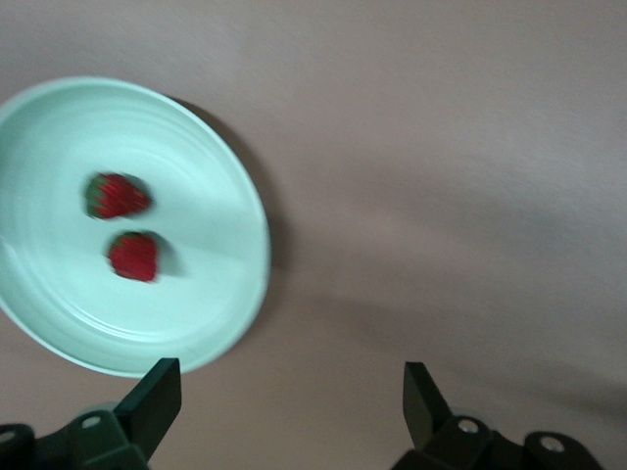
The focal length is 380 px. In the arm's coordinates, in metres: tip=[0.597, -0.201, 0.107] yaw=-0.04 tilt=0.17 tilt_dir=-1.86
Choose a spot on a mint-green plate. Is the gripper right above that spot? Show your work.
Mint-green plate: pixel (69, 129)
Going straight down, the gripper lands at: (308, 287)
Gap right in the picture ≈ -0.149 m
Gap up in the picture ≈ 0.111 m
Picture right, in the arm's axes = (cos(yaw), sin(yaw)) = (cos(-0.04), sin(-0.04)) = (0.999, -0.040)
Picture up, in the arm's axes = (-sin(yaw), cos(yaw)) = (0.040, 0.999)
Move = gap right · picture right + gap up · picture up = -0.149 · (0.999, -0.040) + 0.111 · (0.040, 0.999) = (-0.144, 0.117) m
Goal = tip + move = (0.597, -0.201) + (-0.144, 0.117) = (0.453, -0.084) m
Distance to move = √((-0.144)² + 0.117²) = 0.186 m
Lined up (within 0.02 m)? 0.186 ≥ 0.02, so no
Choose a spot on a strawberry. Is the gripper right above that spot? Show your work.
Strawberry: pixel (131, 254)
Going straight down, the gripper lands at: (308, 287)
Gap right in the picture ≈ -0.109 m
Gap up in the picture ≈ 0.034 m
Picture right, in the arm's axes = (cos(yaw), sin(yaw)) = (cos(-0.04), sin(-0.04)) = (0.999, -0.040)
Picture up, in the arm's axes = (-sin(yaw), cos(yaw)) = (0.040, 0.999)
Move = gap right · picture right + gap up · picture up = -0.109 · (0.999, -0.040) + 0.034 · (0.040, 0.999) = (-0.108, 0.038) m
Goal = tip + move = (0.597, -0.201) + (-0.108, 0.038) = (0.489, -0.163) m
Distance to move = √((-0.108)² + 0.038²) = 0.114 m
Lined up (within 0.02 m)? 0.114 ≥ 0.02, so no
